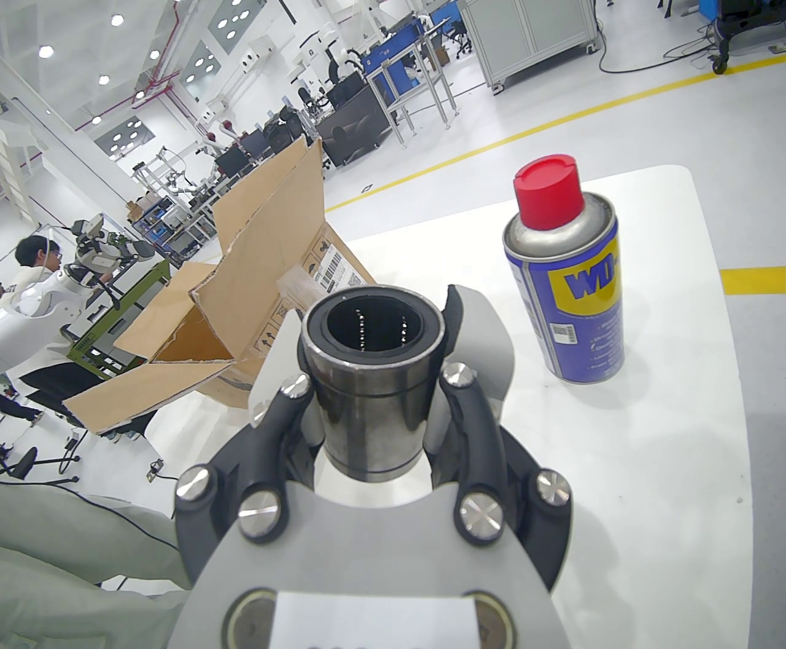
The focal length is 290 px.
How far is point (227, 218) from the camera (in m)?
0.552
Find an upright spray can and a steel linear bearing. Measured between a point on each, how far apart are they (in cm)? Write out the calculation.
Upright spray can: pixel (568, 289), depth ≈ 17.7 cm
Steel linear bearing: pixel (371, 393), depth ≈ 9.1 cm
Gap across the image ≈ 12.6 cm
Depth gap = 17.7 - 9.1 = 8.6 cm
Straight-line distance = √(gap across the image² + depth gap²) = √(12.6² + 8.6²) = 15.3 cm
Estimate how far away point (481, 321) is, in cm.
9.8
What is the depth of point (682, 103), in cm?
130.2
